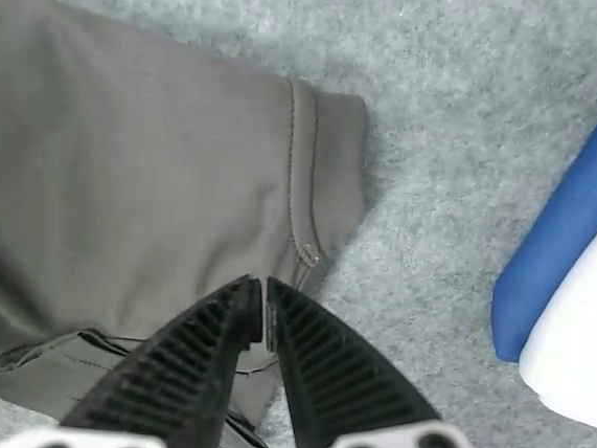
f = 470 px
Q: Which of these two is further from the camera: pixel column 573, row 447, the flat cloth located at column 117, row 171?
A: pixel column 573, row 447
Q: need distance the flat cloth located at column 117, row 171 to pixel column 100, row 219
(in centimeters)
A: approx. 2.3 cm
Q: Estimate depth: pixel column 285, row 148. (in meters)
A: approx. 0.170 m
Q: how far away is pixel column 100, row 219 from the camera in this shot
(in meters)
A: approx. 0.191 m
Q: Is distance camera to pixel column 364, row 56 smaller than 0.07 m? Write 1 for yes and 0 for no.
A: 0
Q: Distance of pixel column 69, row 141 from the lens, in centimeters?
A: approx. 17.8 cm
